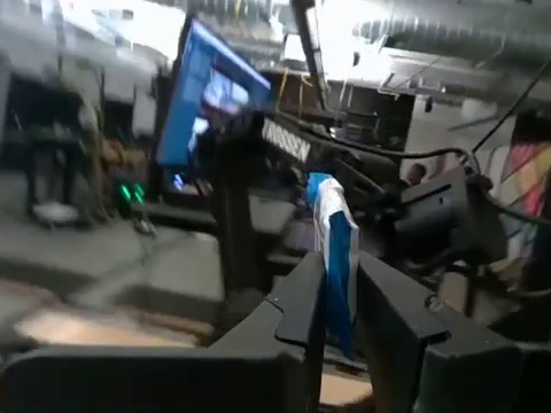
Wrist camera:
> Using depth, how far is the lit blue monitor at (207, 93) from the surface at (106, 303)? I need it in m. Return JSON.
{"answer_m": 2.1}
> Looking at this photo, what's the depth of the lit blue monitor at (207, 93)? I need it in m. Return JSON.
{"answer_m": 1.2}
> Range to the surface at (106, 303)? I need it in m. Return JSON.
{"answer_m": 2.7}
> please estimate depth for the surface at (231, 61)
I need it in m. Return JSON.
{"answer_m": 1.3}
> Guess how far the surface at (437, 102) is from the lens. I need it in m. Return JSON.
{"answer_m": 4.8}
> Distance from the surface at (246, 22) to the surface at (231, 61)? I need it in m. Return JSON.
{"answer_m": 3.7}
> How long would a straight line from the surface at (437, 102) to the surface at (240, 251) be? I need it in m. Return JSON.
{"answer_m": 5.1}
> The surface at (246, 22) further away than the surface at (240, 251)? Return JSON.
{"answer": true}
